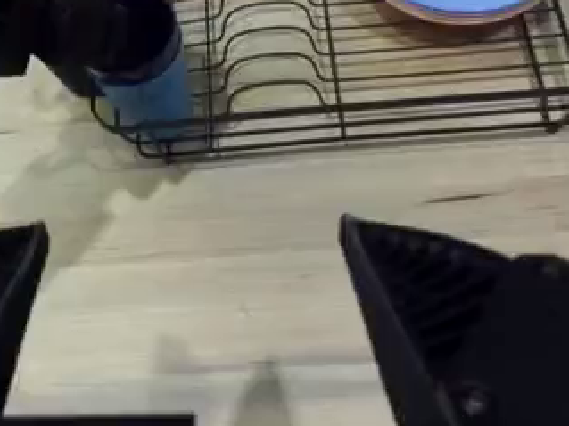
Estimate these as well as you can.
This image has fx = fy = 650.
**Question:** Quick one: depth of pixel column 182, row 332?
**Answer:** approximately 50.8 centimeters

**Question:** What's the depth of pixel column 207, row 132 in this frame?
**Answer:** approximately 56.7 centimeters

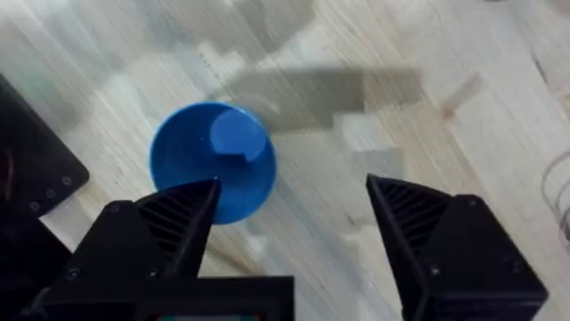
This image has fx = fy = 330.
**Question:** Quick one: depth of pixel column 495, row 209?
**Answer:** approximately 30.9 centimeters

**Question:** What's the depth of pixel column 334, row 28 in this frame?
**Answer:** approximately 27.3 centimeters

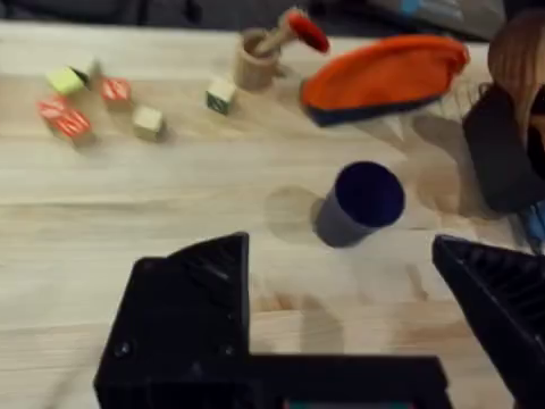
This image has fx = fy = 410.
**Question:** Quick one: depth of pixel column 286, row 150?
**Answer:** approximately 55.1 centimeters

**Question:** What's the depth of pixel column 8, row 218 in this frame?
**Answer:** approximately 44.5 centimeters

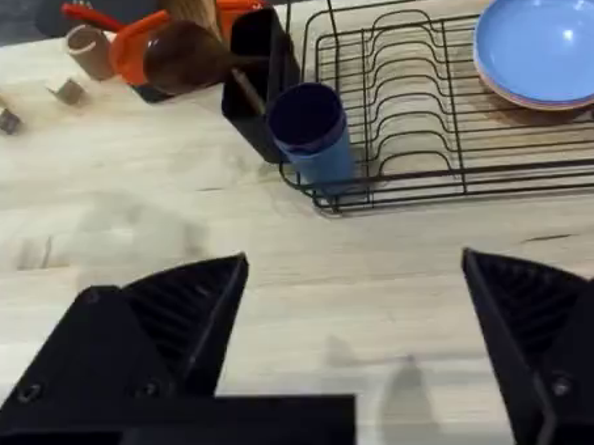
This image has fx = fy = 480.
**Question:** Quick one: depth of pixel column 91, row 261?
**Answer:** approximately 62.8 centimeters

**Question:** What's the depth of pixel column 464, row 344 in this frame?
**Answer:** approximately 47.1 centimeters

